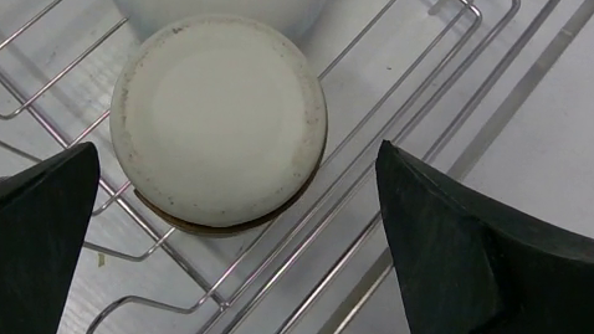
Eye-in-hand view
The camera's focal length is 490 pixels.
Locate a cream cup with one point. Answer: (218, 117)
